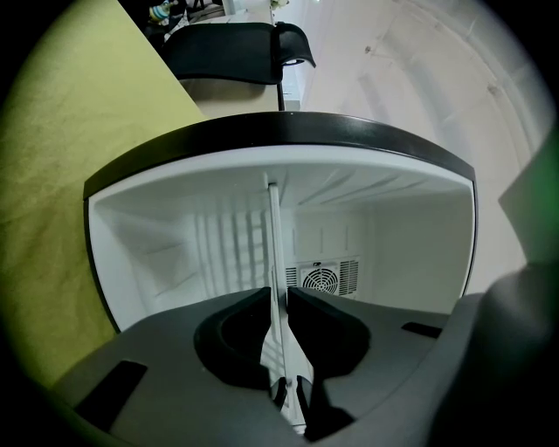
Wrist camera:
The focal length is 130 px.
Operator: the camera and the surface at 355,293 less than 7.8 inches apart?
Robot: nope
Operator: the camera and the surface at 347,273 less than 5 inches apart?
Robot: nope
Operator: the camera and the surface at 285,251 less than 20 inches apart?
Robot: yep
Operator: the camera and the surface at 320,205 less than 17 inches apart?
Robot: yep
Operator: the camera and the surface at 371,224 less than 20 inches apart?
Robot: yep
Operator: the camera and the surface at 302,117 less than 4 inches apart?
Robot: yep
